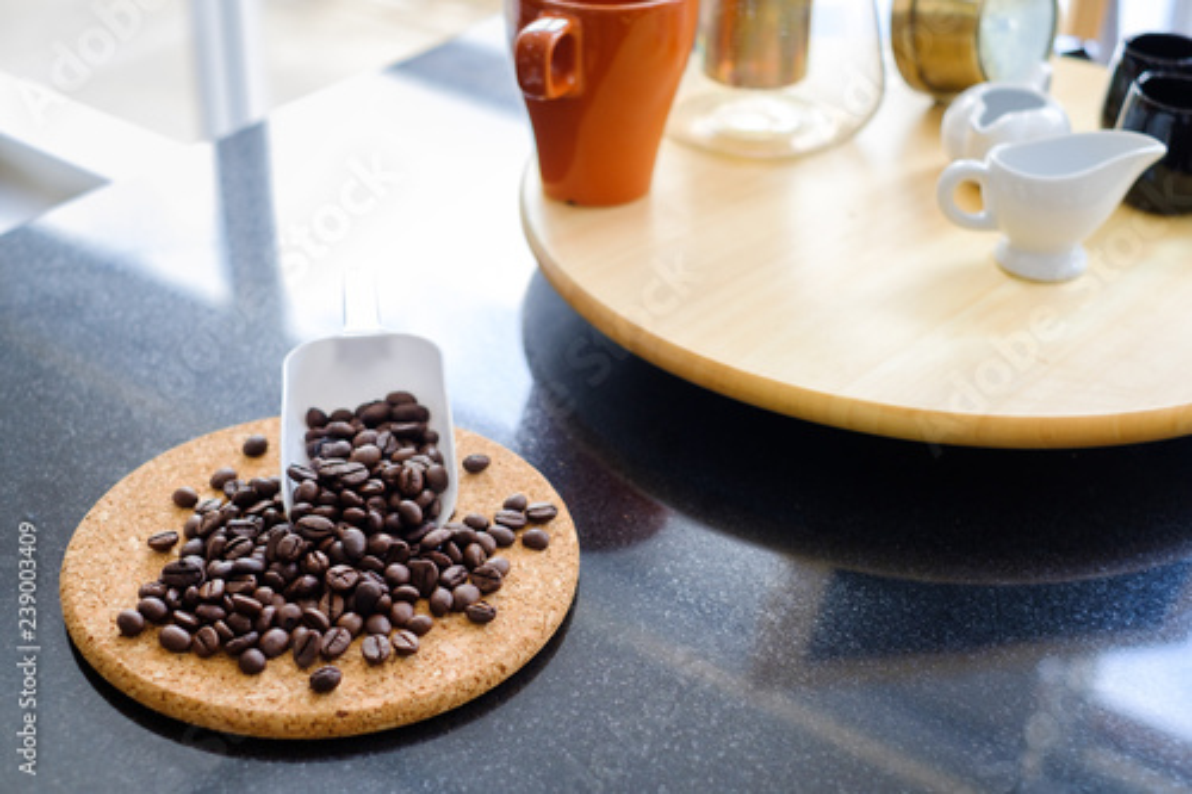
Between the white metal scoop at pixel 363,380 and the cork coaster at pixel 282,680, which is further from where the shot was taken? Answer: The white metal scoop.
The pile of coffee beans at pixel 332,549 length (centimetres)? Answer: ~16.7 cm.
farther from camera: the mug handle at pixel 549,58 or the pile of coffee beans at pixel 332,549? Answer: The mug handle.
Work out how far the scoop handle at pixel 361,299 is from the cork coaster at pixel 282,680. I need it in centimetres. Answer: ~19.1 cm.
